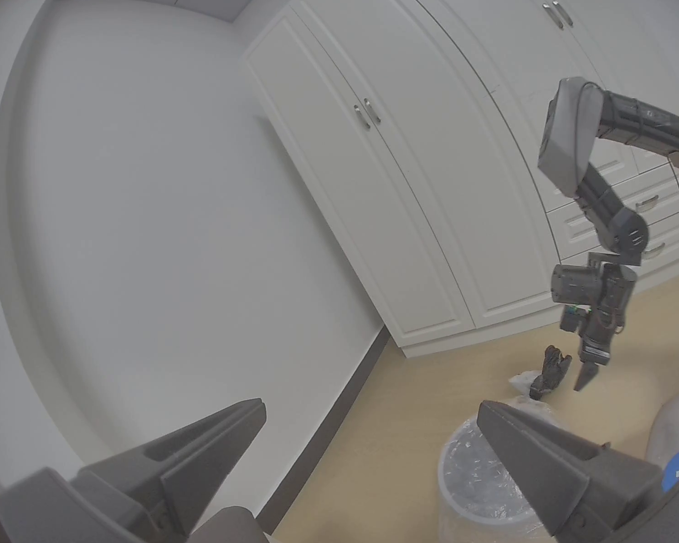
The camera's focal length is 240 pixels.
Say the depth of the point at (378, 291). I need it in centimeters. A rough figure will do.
106
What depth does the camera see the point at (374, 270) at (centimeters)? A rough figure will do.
103
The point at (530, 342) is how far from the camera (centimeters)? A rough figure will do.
71
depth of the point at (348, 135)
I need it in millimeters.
860
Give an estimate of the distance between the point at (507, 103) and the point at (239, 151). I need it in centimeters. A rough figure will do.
114
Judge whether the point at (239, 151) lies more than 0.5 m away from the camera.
yes
